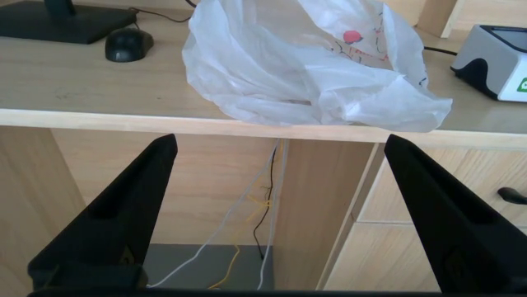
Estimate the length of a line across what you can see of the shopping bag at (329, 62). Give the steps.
Physical size: about 27.1 cm
Edge pixels: (183, 55), (425, 67)
Apparent size = sqrt((425 - 183)^2 + (67 - 55)^2) = 242 px
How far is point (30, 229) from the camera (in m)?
0.76
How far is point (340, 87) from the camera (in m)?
0.17
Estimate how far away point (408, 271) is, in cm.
44.4
